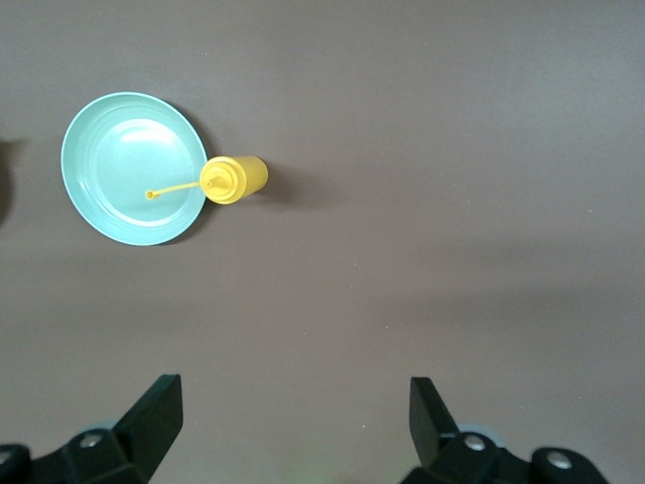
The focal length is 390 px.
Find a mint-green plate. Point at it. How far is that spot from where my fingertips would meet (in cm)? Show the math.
Where the fingertips would meet: pixel (299, 385), depth ≈ 16.4 cm
Mint-green plate: pixel (131, 145), depth ≈ 52.1 cm
Ahead = object depth - fingertip depth = 52.1 - 16.4 = 35.7 cm
Right of the fingertips ≈ -25.0 cm
Down from the fingertips ≈ -19.1 cm
Total distance = √(ahead² + right² + down²) = √(35.7² + (-25.0)² + (-19.1)²) = 47.6 cm
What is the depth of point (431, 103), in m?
0.50
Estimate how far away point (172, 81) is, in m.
0.51
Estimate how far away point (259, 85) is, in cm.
50.2
